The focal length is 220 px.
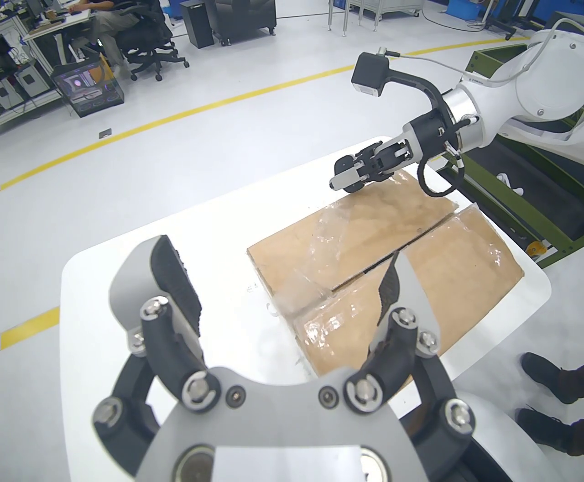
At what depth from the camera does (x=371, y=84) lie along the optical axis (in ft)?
0.776

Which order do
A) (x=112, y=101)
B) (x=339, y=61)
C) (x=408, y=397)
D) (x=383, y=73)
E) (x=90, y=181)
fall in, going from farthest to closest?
(x=339, y=61)
(x=112, y=101)
(x=90, y=181)
(x=408, y=397)
(x=383, y=73)

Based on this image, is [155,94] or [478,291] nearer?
[478,291]

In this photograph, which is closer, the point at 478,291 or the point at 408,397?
the point at 478,291

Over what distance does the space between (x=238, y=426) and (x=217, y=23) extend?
374.9 cm

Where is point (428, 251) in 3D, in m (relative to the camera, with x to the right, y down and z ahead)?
(0.189, 0.011, 0.281)

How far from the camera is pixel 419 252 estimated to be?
281 millimetres

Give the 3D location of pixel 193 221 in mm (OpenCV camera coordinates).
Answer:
(-230, -55, 548)

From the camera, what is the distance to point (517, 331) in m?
0.921

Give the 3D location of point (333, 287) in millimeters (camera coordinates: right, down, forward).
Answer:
(62, 57, 277)

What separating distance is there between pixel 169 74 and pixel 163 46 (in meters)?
0.330

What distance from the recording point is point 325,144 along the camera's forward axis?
5.333 ft

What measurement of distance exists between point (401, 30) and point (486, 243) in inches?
165.66

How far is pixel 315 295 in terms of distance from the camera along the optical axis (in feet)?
0.895

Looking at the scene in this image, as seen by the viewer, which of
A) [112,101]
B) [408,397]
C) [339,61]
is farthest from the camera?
[339,61]

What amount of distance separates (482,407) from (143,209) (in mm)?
1800

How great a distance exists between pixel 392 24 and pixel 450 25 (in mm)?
1003

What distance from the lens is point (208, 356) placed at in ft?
1.292

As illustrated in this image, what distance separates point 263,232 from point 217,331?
0.773 feet

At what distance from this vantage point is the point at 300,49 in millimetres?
2557

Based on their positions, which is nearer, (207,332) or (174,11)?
(207,332)

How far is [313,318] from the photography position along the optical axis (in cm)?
25.0

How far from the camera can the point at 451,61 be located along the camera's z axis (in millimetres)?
2330
